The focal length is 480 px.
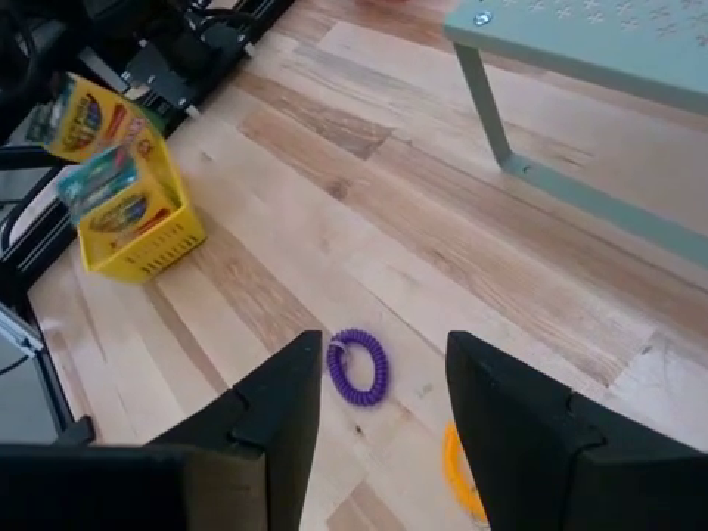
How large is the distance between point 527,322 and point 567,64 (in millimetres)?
156

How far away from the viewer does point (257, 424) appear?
63 mm

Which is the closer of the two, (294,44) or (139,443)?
(139,443)

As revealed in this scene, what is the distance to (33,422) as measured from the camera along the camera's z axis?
1.567 ft

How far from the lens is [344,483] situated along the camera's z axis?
1.021 feet

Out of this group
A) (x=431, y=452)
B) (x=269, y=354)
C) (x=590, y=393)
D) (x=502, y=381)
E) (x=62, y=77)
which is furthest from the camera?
(x=62, y=77)

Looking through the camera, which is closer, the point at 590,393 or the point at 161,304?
the point at 590,393

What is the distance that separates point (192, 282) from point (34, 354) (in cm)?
22.1

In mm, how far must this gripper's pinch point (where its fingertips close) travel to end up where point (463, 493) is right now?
211

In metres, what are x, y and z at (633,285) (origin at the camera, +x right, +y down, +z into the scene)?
(0.168, 0.012, 0.292)

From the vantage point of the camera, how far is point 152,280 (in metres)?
0.489

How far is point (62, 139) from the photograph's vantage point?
431 mm

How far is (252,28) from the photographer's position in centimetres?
60.8

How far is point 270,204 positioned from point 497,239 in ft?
0.732

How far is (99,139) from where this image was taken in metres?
0.448

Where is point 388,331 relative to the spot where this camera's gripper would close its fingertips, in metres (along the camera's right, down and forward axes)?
(0.018, 0.028, 0.238)

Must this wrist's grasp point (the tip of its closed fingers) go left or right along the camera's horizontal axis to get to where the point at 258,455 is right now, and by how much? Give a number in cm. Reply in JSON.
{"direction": "left", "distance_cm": 1.8}

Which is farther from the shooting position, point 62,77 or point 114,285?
point 114,285

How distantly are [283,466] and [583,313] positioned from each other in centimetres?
27.4

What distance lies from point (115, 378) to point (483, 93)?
1.321 ft

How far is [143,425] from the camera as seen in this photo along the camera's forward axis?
15.93 inches

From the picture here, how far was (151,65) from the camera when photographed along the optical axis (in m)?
0.657

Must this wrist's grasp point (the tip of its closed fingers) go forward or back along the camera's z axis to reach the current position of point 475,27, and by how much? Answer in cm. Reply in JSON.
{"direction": "forward", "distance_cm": 14.3}

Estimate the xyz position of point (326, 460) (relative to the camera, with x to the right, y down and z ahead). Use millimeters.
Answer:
(-19, 133, 323)

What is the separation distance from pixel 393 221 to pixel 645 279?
0.590ft

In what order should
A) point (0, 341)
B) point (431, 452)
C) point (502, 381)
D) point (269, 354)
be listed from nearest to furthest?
point (502, 381), point (431, 452), point (269, 354), point (0, 341)

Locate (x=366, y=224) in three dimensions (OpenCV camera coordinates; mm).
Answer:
(10, -34, 402)
